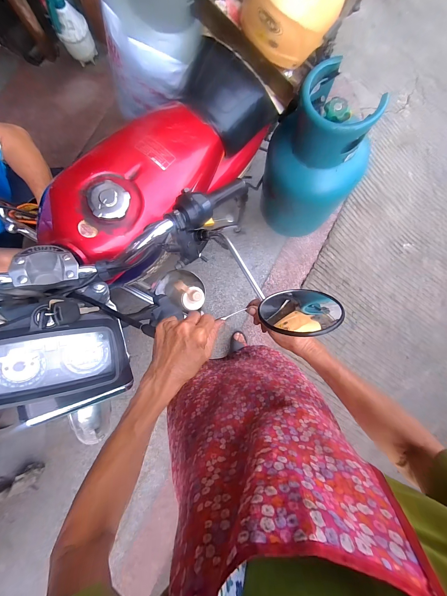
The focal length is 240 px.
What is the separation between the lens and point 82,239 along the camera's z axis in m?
0.458

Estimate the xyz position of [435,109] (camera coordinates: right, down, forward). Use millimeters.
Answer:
(1228, -1100, 1361)

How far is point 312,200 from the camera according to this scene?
816mm

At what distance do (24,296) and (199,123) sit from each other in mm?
509

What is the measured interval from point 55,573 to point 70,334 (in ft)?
0.840

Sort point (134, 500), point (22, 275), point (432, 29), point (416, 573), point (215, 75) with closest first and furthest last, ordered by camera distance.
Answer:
point (416, 573), point (22, 275), point (215, 75), point (134, 500), point (432, 29)

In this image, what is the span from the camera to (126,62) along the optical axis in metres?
0.695

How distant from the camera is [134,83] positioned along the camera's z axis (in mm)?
751

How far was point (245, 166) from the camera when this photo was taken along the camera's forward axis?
0.763 metres

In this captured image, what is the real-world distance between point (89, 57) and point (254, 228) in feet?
3.770

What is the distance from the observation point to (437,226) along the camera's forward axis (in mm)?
1456

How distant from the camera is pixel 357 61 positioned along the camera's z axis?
1413 millimetres

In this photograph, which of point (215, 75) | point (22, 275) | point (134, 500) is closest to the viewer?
point (22, 275)

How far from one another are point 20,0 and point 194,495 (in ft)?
5.902

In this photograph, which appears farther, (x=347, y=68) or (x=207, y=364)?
(x=347, y=68)

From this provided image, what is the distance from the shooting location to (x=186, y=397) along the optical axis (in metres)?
0.547

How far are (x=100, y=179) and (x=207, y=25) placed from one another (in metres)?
0.480

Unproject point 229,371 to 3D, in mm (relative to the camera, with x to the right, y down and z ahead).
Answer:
(17, 181, 614)

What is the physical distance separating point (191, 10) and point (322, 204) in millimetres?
618

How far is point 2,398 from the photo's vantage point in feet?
1.091

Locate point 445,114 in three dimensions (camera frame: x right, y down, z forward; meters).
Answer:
(1.287, -1.069, 1.361)

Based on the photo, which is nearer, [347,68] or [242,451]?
[242,451]
